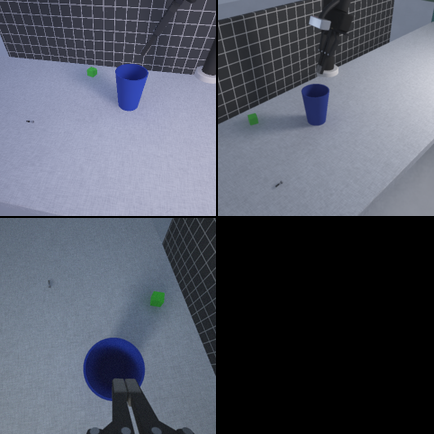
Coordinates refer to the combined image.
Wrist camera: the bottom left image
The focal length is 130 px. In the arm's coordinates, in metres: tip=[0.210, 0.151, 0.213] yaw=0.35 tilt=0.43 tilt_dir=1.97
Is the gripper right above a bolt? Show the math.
Bolt: pixel (49, 284)
Going straight down, the gripper lands at: (115, 380)
Gap right in the picture ≈ -0.169 m
Gap up in the picture ≈ 0.232 m
Picture right, in the arm's axes = (cos(yaw), sin(yaw)) = (cos(0.35), sin(0.35)) = (0.939, 0.343)
Picture up, in the arm's axes = (-sin(yaw), cos(yaw)) = (-0.343, 0.939)
Move = gap right × picture right + gap up × picture up = -0.169 × (0.939, 0.343) + 0.232 × (-0.343, 0.939) = (-0.238, 0.160) m
New position = tip + move = (0.210, 0.151) + (-0.238, 0.160) = (-0.028, 0.311) m
Distance to move = √((-0.238)² + 0.160²) = 0.287 m
Lined up (within 0.02 m)? 0.287 ≥ 0.02, so no
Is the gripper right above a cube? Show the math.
Cube: pixel (157, 299)
Going straight down, the gripper lands at: (115, 380)
Gap right in the picture ≈ 0.095 m
Gap up in the picture ≈ 0.177 m
Picture right, in the arm's axes = (cos(yaw), sin(yaw)) = (cos(0.35), sin(0.35)) = (0.939, 0.343)
Picture up, in the arm's axes = (-sin(yaw), cos(yaw)) = (-0.343, 0.939)
Move = gap right × picture right + gap up × picture up = 0.095 × (0.939, 0.343) + 0.177 × (-0.343, 0.939) = (0.028, 0.199) m
New position = tip + move = (0.210, 0.151) + (0.028, 0.199) = (0.238, 0.350) m
Distance to move = √(0.028² + 0.199²) = 0.201 m
Lined up (within 0.02 m)? 0.201 ≥ 0.02, so no
